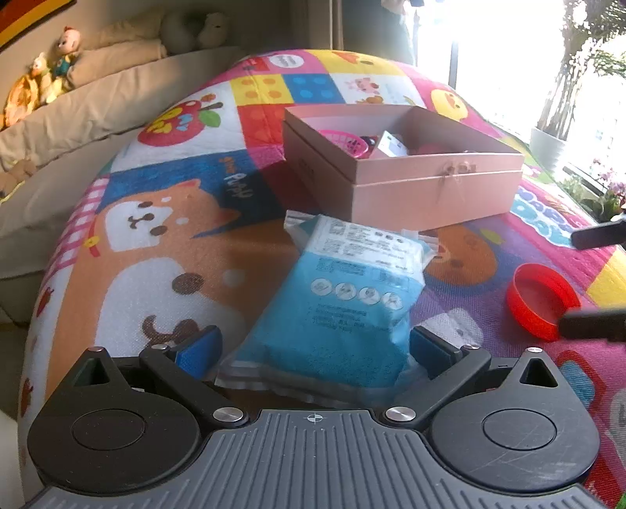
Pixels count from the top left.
Say the depth of the spot at pixel <72, 355>. Give it in centimeters.
12.4 cm
Estimate the distance from the camera to the spot at pixel <189, 391>. Give it in centimeters.
6.8 cm
dist the spot at pixel <189, 391> to the spot at pixel <227, 209>, in centimeters?
21.3 cm
Tell me if the spot at pixel <149, 151> is farther away than the spot at pixel <227, 209>.
Yes
